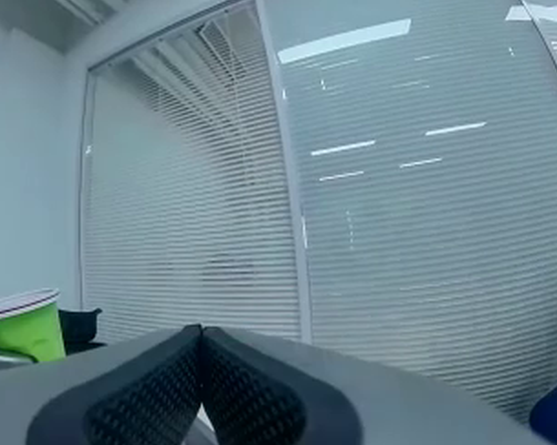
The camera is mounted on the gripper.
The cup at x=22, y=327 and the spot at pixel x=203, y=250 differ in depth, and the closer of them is the cup at x=22, y=327.
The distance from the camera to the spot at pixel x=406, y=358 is 88.5 centimeters.
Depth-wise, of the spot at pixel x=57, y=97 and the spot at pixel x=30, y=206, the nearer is the spot at pixel x=30, y=206.
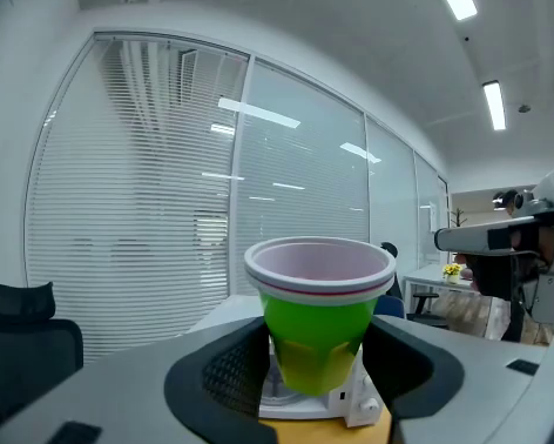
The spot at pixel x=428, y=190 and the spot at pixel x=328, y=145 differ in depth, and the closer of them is the spot at pixel x=328, y=145.
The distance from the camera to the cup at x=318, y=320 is 7.0 centimeters.
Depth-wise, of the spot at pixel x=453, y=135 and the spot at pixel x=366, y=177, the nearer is the spot at pixel x=366, y=177.
